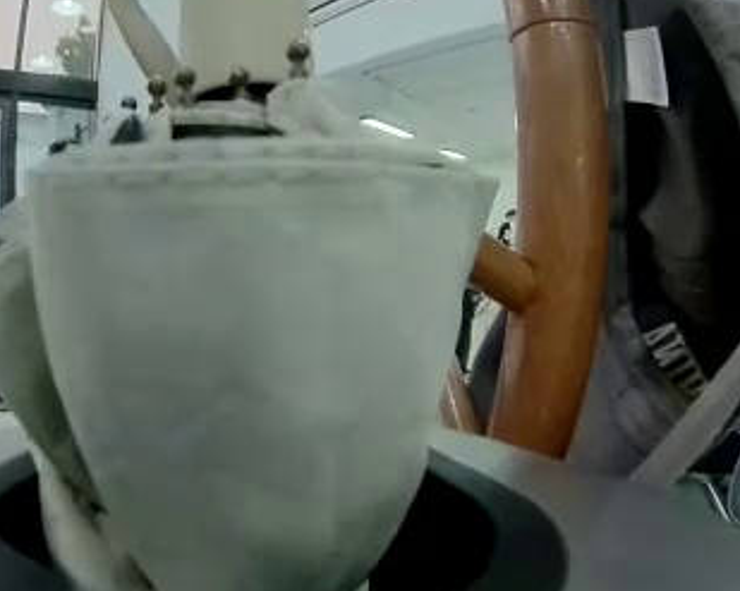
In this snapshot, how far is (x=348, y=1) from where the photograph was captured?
8.218ft

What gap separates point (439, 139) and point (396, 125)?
4.719 ft

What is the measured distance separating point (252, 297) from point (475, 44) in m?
3.112

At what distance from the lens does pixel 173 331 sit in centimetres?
6.0

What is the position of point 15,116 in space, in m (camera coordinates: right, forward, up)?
(-3.300, 2.099, 1.702)

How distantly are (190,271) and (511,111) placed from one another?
4712 mm

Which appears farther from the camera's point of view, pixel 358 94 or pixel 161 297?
pixel 358 94

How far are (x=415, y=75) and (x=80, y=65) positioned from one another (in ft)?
11.544

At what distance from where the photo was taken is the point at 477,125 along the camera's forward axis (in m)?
4.591

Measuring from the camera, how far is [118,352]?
5.8cm

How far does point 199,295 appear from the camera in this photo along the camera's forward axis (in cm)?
6.0

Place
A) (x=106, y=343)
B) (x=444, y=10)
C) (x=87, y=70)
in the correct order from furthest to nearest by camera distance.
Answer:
(x=87, y=70) > (x=444, y=10) > (x=106, y=343)

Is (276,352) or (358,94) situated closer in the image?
(276,352)

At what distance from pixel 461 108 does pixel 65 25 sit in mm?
4548

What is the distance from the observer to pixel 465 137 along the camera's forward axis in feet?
17.079

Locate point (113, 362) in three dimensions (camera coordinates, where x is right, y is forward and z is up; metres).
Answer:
(-0.047, 0.058, -0.015)

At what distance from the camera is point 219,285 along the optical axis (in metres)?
0.061

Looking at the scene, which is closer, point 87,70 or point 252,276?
point 252,276

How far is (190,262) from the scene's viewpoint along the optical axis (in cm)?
5.8

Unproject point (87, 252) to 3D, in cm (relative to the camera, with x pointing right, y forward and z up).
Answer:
(-5.0, 5.2, 0.7)

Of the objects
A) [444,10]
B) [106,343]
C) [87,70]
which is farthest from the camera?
[87,70]

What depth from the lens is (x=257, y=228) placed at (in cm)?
6.1
